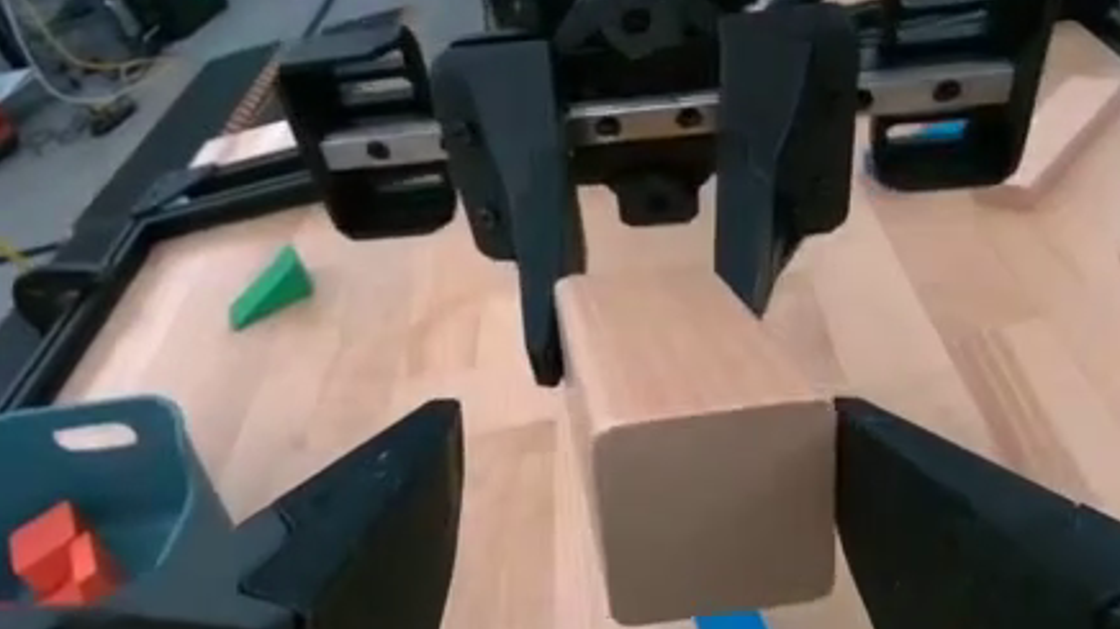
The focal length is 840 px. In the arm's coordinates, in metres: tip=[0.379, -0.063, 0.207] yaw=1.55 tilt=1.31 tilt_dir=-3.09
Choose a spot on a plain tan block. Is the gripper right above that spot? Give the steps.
Plain tan block: at (702, 422)
Spot straight below the gripper: (651, 451)
Offset right in the picture: about 0.007 m
Offset up in the picture: about -0.006 m, after correcting for the viewing angle (in raw pixels, the point is above the landing spot)
Picture right, in the arm's axes = (cos(yaw), sin(yaw)) = (cos(1.55), sin(1.55)) = (0.021, 1.000)
Picture up, in the arm's axes = (-sin(yaw), cos(yaw)) = (-1.000, 0.021)
Move = offset right * picture right + offset up * picture up = 0.007 * (0.021, 1.000) + (-0.006) * (-1.000, 0.021) = (0.006, 0.007) m
Target = tip + move = (0.379, -0.063) + (0.006, 0.007) = (0.385, -0.056) m
Distance to move = sqrt(0.006^2 + 0.007^2) = 0.009 m
Lined up (within 0.02 m)? 0.009 < 0.02, so yes
